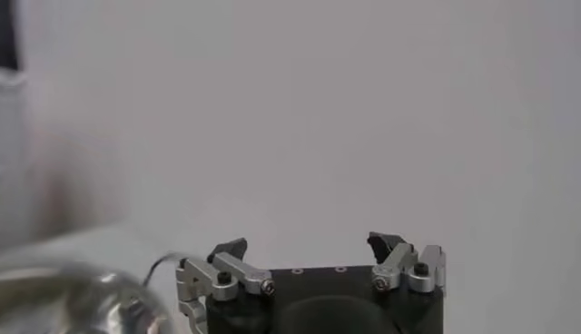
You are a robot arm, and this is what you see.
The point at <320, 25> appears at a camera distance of 16 in.
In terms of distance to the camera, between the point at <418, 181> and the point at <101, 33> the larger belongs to the point at <101, 33>.
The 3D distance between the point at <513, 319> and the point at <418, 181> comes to 7 in.
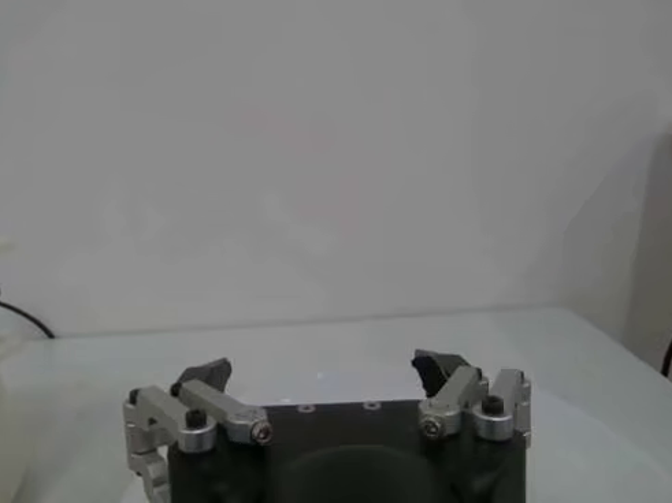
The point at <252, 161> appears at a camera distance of 23 in.
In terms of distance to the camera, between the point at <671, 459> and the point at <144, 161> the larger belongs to the point at <144, 161>.
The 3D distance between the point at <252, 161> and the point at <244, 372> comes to 10 in.
